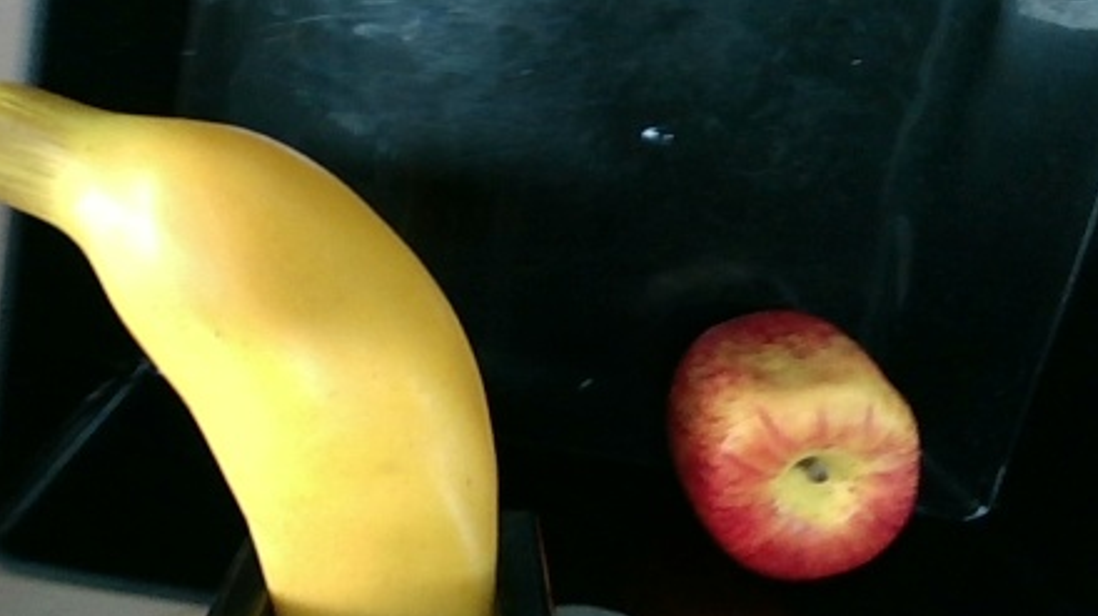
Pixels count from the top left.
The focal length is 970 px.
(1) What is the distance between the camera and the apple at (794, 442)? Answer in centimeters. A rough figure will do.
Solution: 28 cm or so.
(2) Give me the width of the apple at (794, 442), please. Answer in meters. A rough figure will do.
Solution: I'd put it at 0.07 m.
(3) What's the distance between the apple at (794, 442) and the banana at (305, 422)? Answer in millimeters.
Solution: ~198 mm
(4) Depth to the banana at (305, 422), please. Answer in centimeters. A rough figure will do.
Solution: I'd estimate 12 cm.
